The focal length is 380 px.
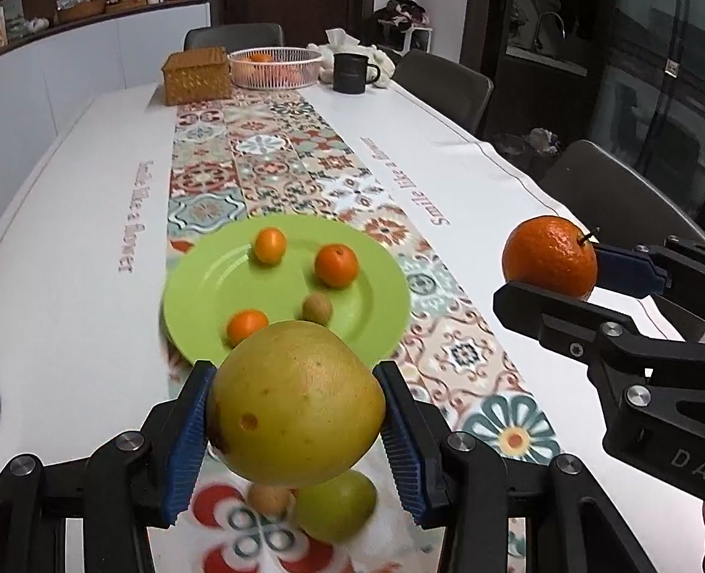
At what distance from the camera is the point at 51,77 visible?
1.200m

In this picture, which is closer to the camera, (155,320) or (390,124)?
(155,320)

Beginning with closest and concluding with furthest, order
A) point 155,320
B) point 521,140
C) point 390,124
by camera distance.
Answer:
point 155,320 < point 390,124 < point 521,140

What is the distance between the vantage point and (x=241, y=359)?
0.328 feet

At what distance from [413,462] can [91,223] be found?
0.489 m

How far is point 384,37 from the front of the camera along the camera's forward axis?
1916mm

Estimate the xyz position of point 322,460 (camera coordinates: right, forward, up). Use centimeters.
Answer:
(-0.7, 9.0, -4.4)

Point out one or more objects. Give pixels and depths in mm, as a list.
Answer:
- black mug (352,72): 813 mm
- small brown fruit (317,310): 311 mm
- green plate (361,314): 336 mm
- large yellow pear (295,402): 89 mm
- wicker box (196,75): 705 mm

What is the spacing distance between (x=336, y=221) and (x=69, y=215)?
369 millimetres

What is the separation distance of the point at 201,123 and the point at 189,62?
0.231 meters

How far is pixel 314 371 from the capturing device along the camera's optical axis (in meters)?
0.094

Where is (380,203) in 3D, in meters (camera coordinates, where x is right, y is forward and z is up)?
(0.037, 0.486, 0.107)

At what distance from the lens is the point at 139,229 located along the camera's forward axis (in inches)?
15.74

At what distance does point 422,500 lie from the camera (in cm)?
6.9

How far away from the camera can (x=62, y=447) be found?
0.680ft

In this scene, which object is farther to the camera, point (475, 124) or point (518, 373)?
point (475, 124)

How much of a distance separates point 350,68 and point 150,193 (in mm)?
596

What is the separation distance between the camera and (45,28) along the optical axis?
1.098m
